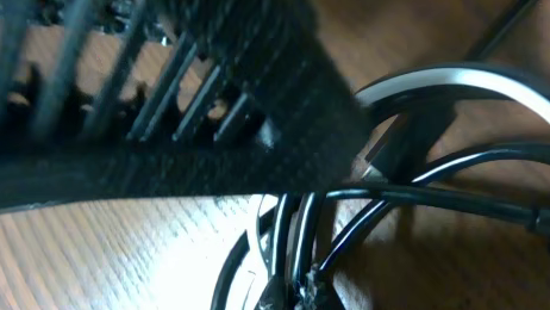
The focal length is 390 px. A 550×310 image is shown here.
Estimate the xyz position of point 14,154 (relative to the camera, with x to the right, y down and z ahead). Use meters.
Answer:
(-0.029, 0.000, 0.044)

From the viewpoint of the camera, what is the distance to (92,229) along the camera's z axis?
149 mm

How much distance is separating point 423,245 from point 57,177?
9.0 centimetres

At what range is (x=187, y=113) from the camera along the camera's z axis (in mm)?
48

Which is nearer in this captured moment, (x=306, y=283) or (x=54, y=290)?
(x=306, y=283)

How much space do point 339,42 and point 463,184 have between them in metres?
0.053

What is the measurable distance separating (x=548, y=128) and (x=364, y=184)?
0.155ft

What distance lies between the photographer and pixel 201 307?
0.129 m

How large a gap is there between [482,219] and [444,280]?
0.019 metres

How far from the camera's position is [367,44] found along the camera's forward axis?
0.368ft

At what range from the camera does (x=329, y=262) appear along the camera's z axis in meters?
0.110

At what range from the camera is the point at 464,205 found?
0.087 metres

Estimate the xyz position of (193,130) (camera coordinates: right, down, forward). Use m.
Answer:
(-0.010, -0.003, 0.050)

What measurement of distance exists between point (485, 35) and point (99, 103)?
0.096m

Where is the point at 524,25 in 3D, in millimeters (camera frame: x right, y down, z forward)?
(64, -33, 97)

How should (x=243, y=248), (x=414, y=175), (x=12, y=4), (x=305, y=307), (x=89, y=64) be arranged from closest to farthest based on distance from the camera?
(x=12, y=4)
(x=305, y=307)
(x=414, y=175)
(x=243, y=248)
(x=89, y=64)

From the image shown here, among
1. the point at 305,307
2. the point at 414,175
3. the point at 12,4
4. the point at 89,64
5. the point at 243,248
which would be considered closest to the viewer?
the point at 12,4

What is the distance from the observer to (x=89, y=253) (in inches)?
5.86

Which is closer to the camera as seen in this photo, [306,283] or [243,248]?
[306,283]

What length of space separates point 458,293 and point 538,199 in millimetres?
31

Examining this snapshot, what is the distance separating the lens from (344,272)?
4.35 inches

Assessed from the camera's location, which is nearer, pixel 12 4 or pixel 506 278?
pixel 12 4

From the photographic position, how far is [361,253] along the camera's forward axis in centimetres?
10.9
